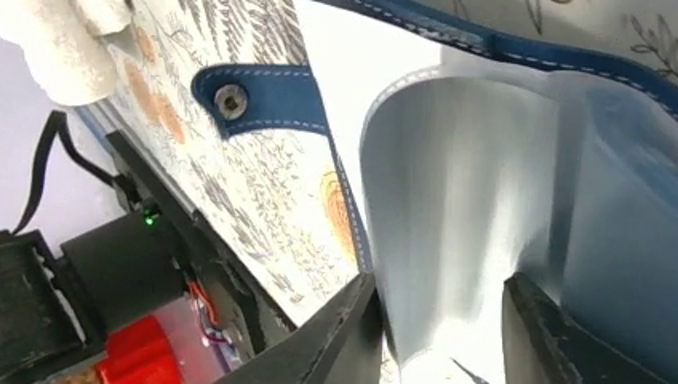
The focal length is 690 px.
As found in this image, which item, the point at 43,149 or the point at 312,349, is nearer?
the point at 312,349

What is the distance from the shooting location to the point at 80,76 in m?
0.34

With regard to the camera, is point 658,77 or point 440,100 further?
point 440,100

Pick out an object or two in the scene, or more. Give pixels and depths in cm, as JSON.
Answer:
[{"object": "pale card", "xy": [448, 178], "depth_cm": 13.3}]

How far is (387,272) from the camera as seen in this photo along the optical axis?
0.14 meters

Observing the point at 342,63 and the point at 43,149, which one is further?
the point at 43,149

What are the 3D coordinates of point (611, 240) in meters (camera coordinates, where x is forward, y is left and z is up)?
(0.102, -0.042, -0.008)

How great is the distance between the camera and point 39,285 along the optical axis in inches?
15.70

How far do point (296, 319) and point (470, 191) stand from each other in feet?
0.71

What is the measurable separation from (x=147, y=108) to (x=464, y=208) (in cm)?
29.5

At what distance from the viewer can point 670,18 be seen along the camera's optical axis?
92 millimetres

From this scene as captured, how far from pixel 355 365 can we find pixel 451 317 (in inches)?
1.93

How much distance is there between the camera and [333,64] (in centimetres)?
13.9

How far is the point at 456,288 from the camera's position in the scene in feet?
0.49

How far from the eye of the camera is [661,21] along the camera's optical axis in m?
0.09

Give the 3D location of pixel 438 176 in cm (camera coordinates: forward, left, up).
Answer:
(13.4, -2.0, 0.3)

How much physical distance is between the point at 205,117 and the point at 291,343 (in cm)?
22.3

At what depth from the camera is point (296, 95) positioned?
169 millimetres
